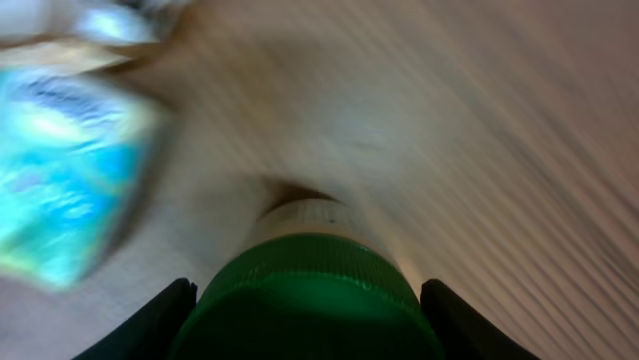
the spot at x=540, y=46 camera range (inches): 6.3
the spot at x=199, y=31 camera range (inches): 5.4
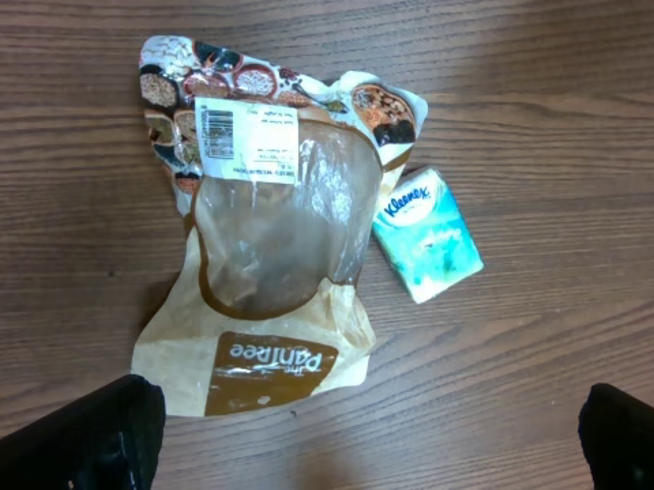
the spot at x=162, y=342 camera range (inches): 10.2
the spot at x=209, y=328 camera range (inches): 10.1
